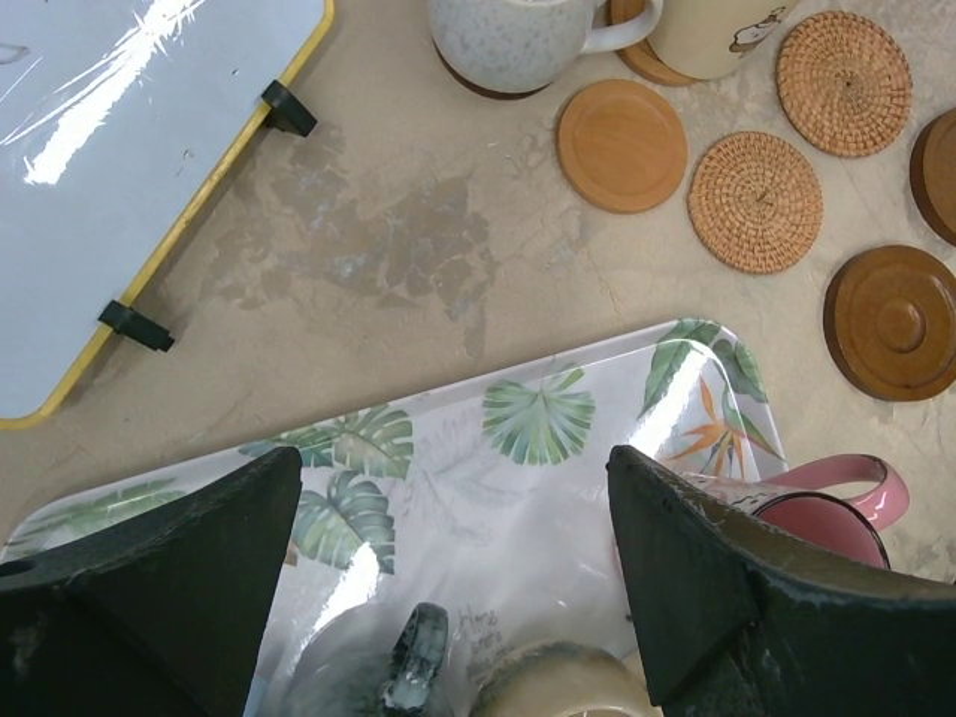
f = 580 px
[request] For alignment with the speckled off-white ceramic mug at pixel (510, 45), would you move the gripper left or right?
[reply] I'd say right.
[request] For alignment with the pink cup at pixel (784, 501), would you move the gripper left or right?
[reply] I'd say right.
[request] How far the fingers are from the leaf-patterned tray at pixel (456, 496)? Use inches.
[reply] Around 8.0 in, I'd say.
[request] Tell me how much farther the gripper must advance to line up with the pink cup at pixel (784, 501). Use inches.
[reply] It's 1.7 in.
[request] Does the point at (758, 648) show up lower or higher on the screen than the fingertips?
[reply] The point at (758, 648) is lower in the photo.
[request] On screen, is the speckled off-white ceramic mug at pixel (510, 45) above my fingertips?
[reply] Yes.
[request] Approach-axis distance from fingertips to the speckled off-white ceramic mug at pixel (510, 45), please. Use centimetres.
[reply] Something like 25.3 cm.
